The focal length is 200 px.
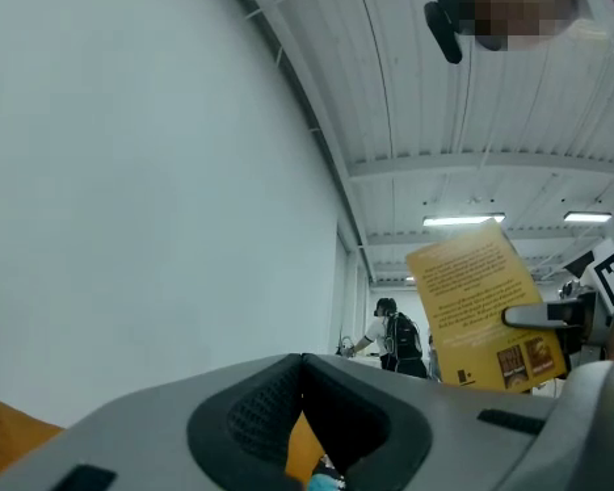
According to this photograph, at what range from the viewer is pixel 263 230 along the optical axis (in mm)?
973

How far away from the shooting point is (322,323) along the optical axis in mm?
1713

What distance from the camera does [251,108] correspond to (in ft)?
3.010

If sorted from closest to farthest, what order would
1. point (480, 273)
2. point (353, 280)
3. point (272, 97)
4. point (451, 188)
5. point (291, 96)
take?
point (480, 273) → point (272, 97) → point (291, 96) → point (451, 188) → point (353, 280)

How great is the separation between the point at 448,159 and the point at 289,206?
1903mm

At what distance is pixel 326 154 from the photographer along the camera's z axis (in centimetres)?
216.3

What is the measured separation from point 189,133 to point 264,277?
691 millimetres

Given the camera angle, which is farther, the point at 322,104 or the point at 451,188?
the point at 451,188

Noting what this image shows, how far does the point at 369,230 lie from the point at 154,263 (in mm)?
3703

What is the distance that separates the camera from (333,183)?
96.93 inches

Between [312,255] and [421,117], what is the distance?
1.686 metres

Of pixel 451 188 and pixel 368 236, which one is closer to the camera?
pixel 451 188

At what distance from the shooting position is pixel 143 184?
43.9 centimetres

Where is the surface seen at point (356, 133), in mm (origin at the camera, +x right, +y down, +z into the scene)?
(510, -1166, 1908)

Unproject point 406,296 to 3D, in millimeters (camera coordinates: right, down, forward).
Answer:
(2649, 1322, 4909)

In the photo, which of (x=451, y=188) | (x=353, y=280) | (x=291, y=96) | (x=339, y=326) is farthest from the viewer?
(x=353, y=280)

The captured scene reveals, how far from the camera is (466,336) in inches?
8.79

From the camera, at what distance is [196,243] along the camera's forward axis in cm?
60.0

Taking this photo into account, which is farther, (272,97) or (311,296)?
(311,296)

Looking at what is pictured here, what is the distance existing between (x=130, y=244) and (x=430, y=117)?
2.359 meters

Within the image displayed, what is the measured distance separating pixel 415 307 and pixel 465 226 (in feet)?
8.599

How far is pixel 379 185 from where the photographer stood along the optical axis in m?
2.597

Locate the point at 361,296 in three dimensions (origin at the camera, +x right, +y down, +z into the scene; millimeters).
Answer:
(1270, 1166, 4452)
